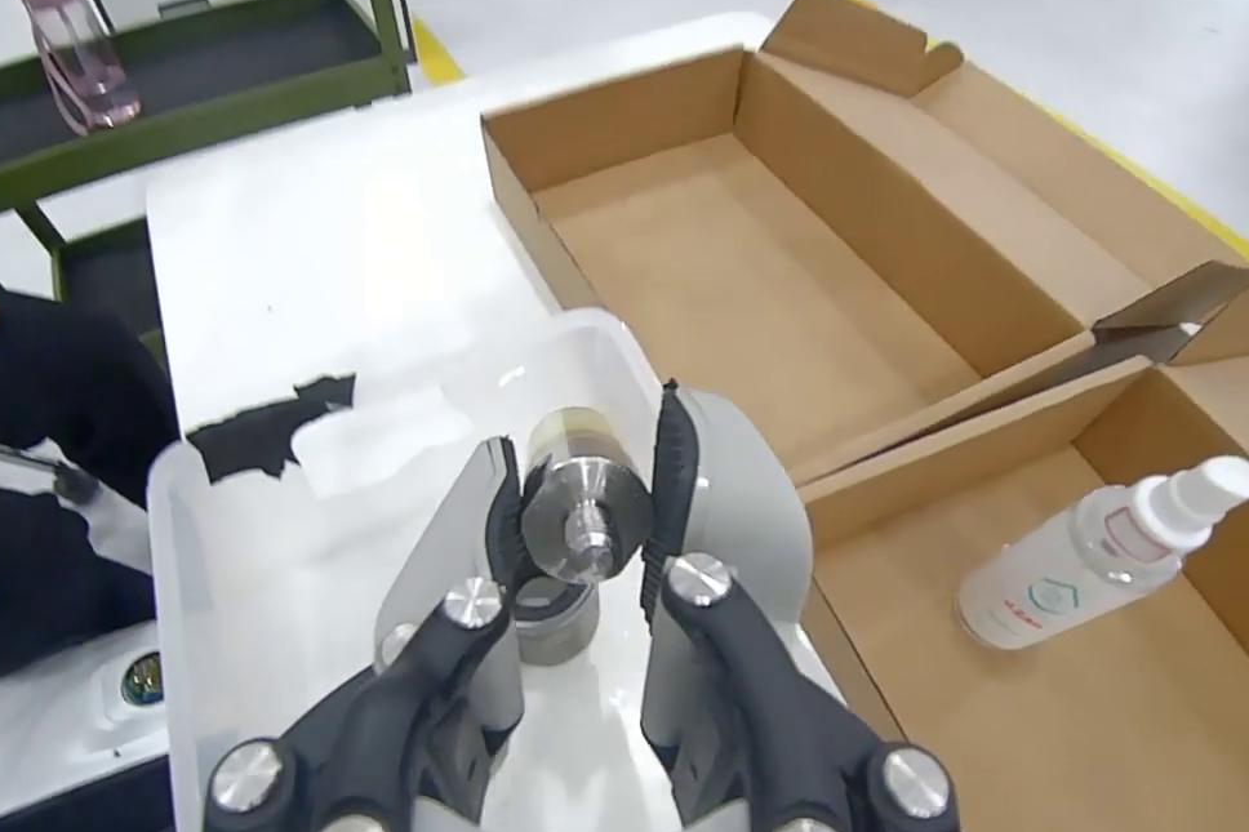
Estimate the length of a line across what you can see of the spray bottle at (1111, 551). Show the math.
Actual span ≈ 3.9 cm
Edges: (1085, 496), (1134, 599)
Span in pixels = √((1134 − 1085)² + (599 − 496)²) = 114 px
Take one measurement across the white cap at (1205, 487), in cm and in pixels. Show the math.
Actual span ≈ 3.2 cm
Edges: (1154, 531), (1240, 458)
Span in pixels = √((1240 − 1154)² + (531 − 458)²) = 113 px
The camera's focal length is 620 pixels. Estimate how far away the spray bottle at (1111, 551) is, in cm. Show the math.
Distance from the camera = focal length × actual span / span in pixels = 620 × 3.9 / 114 = 21.2 cm
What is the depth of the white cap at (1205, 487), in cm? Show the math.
Distance from the camera = focal length × actual span / span in pixels = 620 × 3.2 / 113 = 17.6 cm
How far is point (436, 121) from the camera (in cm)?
52.4
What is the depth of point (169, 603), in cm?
20.9
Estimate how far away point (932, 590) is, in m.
0.29
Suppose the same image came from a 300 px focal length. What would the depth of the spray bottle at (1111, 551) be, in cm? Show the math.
Distance from the camera = focal length × actual span / span in pixels = 300 × 3.9 / 114 = 10.3 cm
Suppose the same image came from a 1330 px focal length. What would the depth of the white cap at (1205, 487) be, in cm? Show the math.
Distance from the camera = focal length × actual span / span in pixels = 1330 × 3.2 / 113 = 37.7 cm
